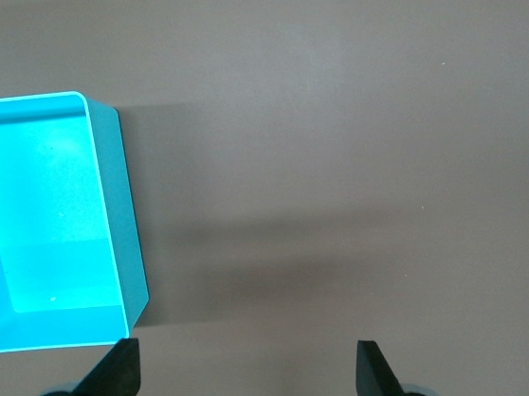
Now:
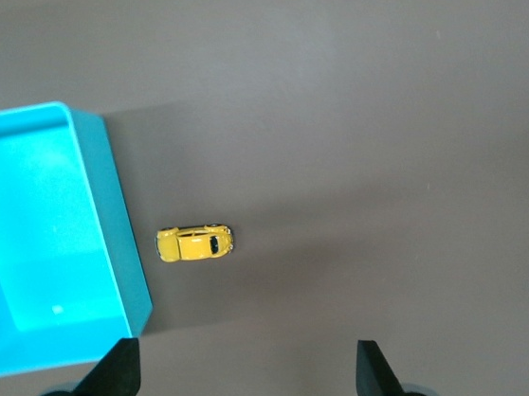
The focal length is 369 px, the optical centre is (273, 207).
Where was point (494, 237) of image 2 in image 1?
[489, 261]
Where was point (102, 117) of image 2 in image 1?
[116, 110]
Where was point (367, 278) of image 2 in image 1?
[361, 290]
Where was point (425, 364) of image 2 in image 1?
[411, 380]
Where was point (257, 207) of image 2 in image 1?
[259, 212]
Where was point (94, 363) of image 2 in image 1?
[86, 350]
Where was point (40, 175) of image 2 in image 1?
[52, 162]
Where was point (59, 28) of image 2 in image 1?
[84, 23]
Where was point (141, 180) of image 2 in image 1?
[149, 175]
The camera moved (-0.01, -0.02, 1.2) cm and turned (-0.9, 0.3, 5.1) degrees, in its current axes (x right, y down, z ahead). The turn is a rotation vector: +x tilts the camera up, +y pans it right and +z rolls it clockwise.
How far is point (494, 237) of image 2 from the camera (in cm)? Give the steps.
In image 1: (489, 261)
Lens distortion: small
Corrected for the turn = (489, 261) rotated by (0.9, -0.3, -5.1) degrees = (490, 236)
Shift in x = 490 - 494 = -4 px, too small to triangulate
Depth ≈ 53.8 cm
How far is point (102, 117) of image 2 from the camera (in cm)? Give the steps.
In image 1: (116, 110)
Lens distortion: small
Corrected for the turn = (116, 110) rotated by (0.9, -0.3, -5.1) degrees = (105, 118)
Shift in x = 105 - 102 = 3 px, too small to triangulate
Depth ≈ 50.4 cm
